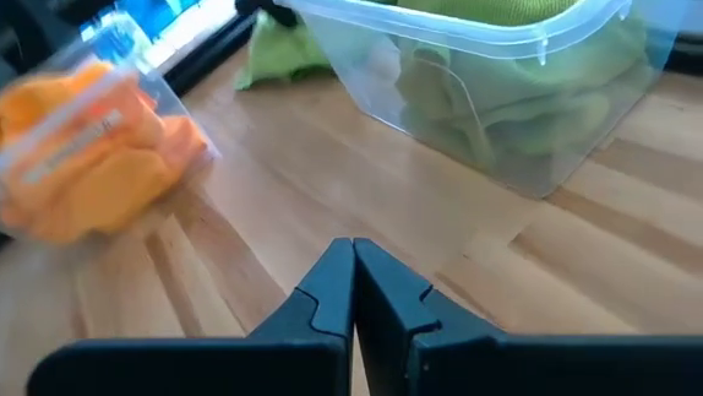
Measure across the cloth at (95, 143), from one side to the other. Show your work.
Actual span: about 17.9 cm
Edge pixels: (79, 69), (114, 231)
Span in pixels = sqrt((114 - 79)^2 + (231 - 69)^2) = 166 px
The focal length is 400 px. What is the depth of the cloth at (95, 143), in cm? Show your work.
Depth = focal length * actual span / span in pixels = 400 * 17.9 / 166 = 43.1 cm
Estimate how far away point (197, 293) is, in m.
0.360
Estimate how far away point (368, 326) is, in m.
0.086
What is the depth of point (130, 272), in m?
0.417
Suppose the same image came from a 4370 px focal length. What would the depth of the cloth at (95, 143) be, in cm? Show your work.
Depth = focal length * actual span / span in pixels = 4370 * 17.9 / 166 = 471.2 cm
